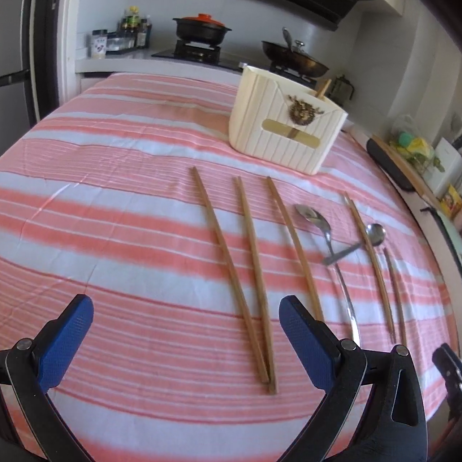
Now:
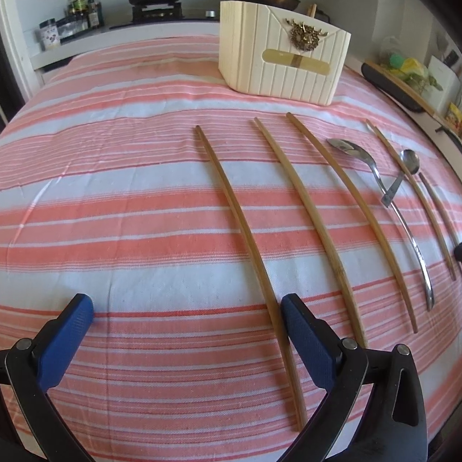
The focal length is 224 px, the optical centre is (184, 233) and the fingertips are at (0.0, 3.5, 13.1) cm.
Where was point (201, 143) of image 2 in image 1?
[189, 187]
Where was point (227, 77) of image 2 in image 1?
[230, 135]
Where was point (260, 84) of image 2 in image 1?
[254, 147]
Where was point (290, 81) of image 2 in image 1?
[282, 149]
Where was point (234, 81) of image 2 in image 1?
[234, 140]
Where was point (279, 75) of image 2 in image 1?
[272, 142]
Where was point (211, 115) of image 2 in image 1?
[204, 166]
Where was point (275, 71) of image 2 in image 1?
[270, 139]
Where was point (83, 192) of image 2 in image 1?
[93, 199]
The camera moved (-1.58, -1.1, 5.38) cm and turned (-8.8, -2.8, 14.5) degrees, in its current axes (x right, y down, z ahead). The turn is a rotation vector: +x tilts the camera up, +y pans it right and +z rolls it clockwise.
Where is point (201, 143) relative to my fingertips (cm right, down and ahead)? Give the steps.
Match in image 1: (189, 187)
Lens distortion: too large to triangulate
Estimated depth ≈ 17.3 cm
Right of the camera ≈ 1.4 cm
Down from the camera ≈ -7.4 cm
Offset = (right, down, depth) − fingertips = (1.4, -7.4, 17.3) − (0.0, 3.5, 13.1) = (1.4, -10.9, 4.2) cm
If I closed now, would that point be between the fingertips? no
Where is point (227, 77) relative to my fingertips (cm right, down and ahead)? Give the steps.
Match in image 1: (230, 135)
Lens distortion: too large to triangulate
Estimated depth ≈ 23.6 cm
Right of the camera ≈ 5.5 cm
Down from the camera ≈ -20.2 cm
Offset = (right, down, depth) − fingertips = (5.5, -20.2, 23.6) − (0.0, 3.5, 13.1) = (5.5, -23.7, 10.5) cm
If I closed now, would that point be between the fingertips? no
